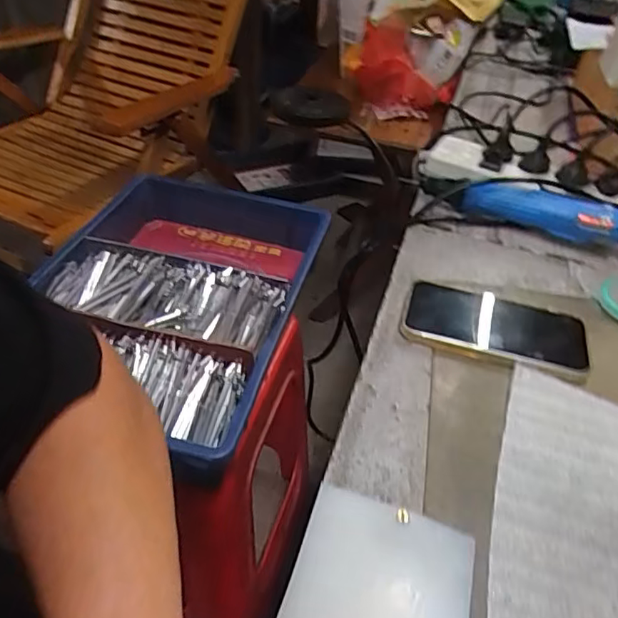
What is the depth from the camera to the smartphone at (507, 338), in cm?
46.5
